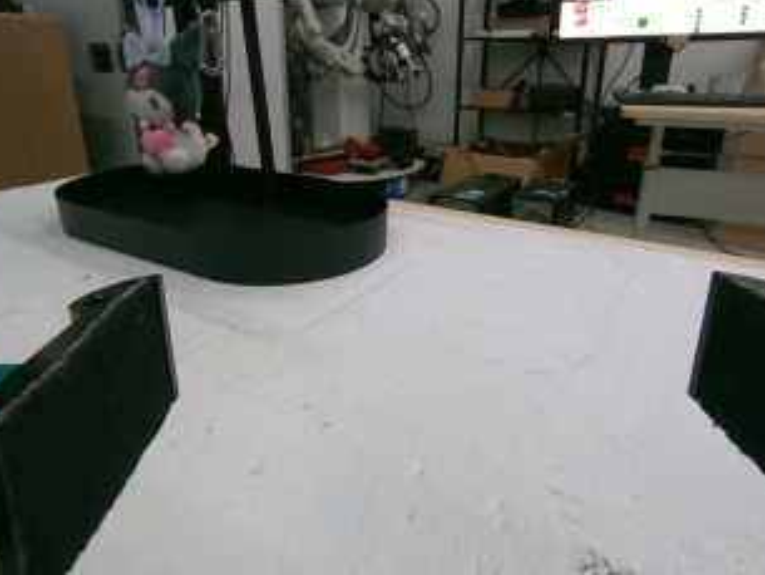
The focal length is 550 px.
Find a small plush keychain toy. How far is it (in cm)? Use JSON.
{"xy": [164, 96], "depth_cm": 46.4}
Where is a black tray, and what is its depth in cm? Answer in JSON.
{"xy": [232, 244], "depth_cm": 32.5}
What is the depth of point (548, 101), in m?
2.79
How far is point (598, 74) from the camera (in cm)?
282.3
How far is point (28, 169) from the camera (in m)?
1.86
